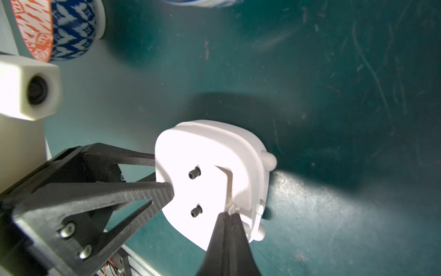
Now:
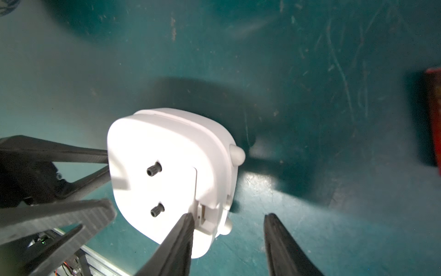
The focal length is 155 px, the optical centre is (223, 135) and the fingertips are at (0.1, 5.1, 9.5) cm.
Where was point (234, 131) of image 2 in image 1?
[263, 136]
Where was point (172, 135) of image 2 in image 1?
[210, 140]
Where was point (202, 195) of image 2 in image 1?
[237, 197]
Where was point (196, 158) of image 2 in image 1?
[232, 162]
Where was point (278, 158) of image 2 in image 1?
[310, 160]
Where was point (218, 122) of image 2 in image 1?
[249, 130]
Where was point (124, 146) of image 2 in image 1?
[169, 154]
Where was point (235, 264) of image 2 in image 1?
[268, 273]
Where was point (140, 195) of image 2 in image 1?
[182, 197]
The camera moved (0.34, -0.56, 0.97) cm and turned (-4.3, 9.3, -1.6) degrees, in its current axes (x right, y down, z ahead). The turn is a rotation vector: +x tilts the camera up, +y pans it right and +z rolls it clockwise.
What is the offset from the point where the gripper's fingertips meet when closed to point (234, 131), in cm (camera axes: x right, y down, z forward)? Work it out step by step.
Match in image 1: (263, 136)
Lens distortion: small
With the camera's turn undone = (263, 136) rotated by (4.3, -9.3, 1.6) degrees = (237, 125)
Parallax in y = 125 - 131 = -6 px, too small to triangulate
Depth ~ 11.7 cm
Right of the camera = (x - centre x) * depth / focal length = (234 - 223) * 11.7 / 155 = 0.8 cm
Down from the camera = (y - centre y) * depth / focal length = (131 - 135) * 11.7 / 155 = -0.3 cm
Offset = (right, down, depth) - fingertips = (0.8, -0.3, 11.7) - (0.1, 5.1, 9.5) = (0.7, -5.4, 2.2) cm
Between the fingers? no
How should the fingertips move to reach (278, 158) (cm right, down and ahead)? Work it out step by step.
Match in image 1: (310, 160)
Lens distortion: small
With the camera's turn undone = (310, 160) rotated by (4.3, -9.3, 1.6) degrees = (278, 149)
Parallax in y = 149 - 158 = -9 px, too small to triangulate
Depth ~ 11.0 cm
Right of the camera = (x - centre x) * depth / focal length = (278 - 223) * 11.0 / 155 = 3.9 cm
Down from the camera = (y - centre y) * depth / focal length = (158 - 135) * 11.0 / 155 = 1.6 cm
Offset = (right, down, depth) - fingertips = (3.9, 1.6, 11.0) - (0.1, 5.1, 9.5) = (3.8, -3.5, 1.5) cm
Between the fingers? no
